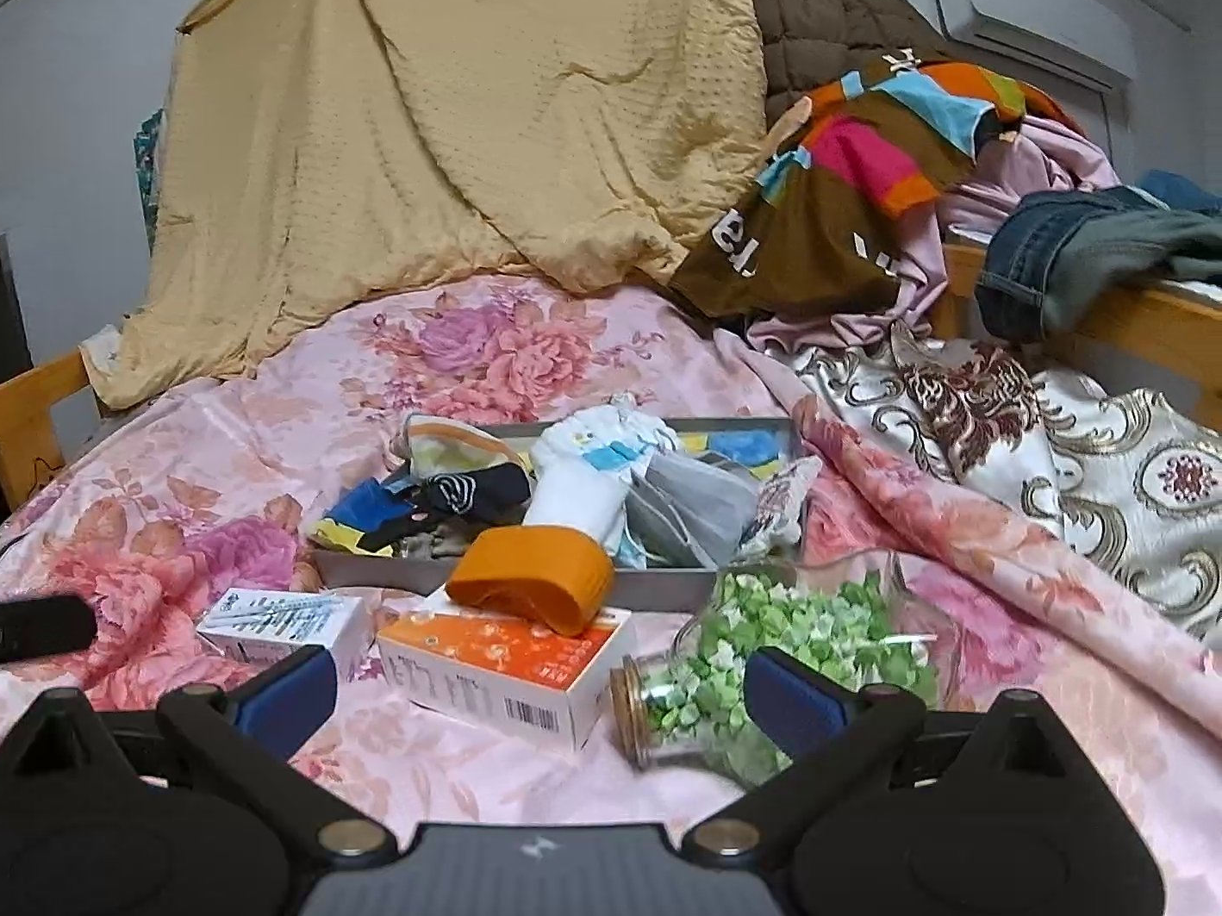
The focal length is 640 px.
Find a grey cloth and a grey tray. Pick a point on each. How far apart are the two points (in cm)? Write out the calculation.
Grey cloth: pixel (693, 502), depth ≈ 40.7 cm
Grey tray: pixel (395, 573), depth ≈ 44.0 cm
Offset in the image plane ≈ 20.6 cm
Depth offset = 44.0 - 40.7 = 3.3 cm
Distance = √(offset in the image plane² + depth offset²) = √(20.6² + 3.3²) = 20.9 cm
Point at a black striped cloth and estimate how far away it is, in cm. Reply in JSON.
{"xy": [473, 494], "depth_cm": 43.2}
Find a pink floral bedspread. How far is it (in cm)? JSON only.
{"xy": [232, 451], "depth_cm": 63.7}
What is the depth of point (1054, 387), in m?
0.36
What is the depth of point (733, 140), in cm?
79.4
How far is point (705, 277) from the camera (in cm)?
78.9
